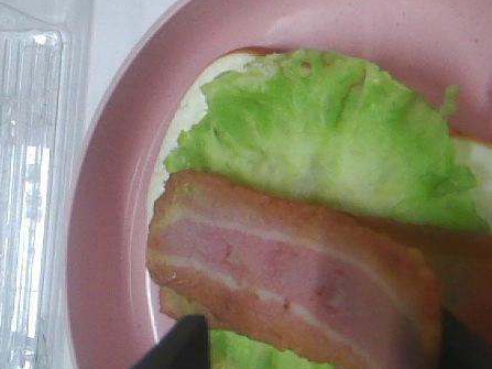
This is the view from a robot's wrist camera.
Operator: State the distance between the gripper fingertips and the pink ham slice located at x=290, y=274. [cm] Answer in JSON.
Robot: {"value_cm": 3.7}
